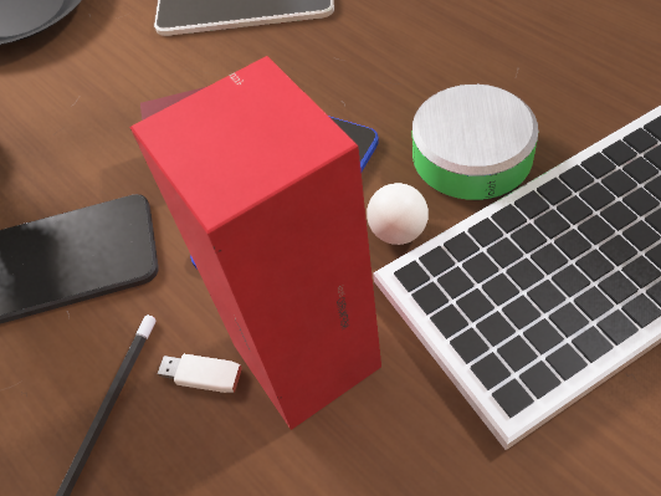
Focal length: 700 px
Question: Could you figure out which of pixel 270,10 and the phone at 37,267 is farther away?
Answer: pixel 270,10

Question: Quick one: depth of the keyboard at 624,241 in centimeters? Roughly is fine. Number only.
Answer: 43

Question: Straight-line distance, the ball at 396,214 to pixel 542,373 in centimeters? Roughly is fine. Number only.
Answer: 13

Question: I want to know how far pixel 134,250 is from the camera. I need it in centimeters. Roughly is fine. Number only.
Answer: 48

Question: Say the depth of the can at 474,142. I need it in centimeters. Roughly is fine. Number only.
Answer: 46

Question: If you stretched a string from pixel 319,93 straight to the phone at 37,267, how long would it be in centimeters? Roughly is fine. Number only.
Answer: 25

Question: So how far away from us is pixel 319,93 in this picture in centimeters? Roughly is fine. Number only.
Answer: 55

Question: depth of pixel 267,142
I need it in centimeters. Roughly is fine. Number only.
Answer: 26

